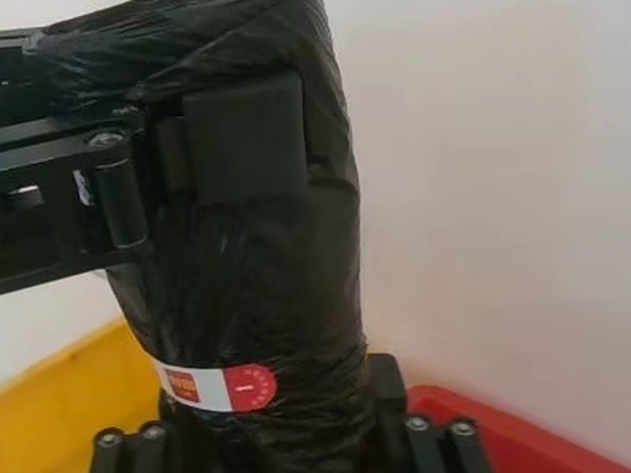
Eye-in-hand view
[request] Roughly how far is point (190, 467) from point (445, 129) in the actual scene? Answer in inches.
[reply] 7.1
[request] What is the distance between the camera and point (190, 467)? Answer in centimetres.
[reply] 14.1
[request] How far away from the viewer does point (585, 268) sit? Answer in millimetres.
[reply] 254
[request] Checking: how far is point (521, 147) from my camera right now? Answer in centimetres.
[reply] 25.0
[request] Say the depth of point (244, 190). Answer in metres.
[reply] 0.109
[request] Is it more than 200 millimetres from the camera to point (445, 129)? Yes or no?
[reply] yes
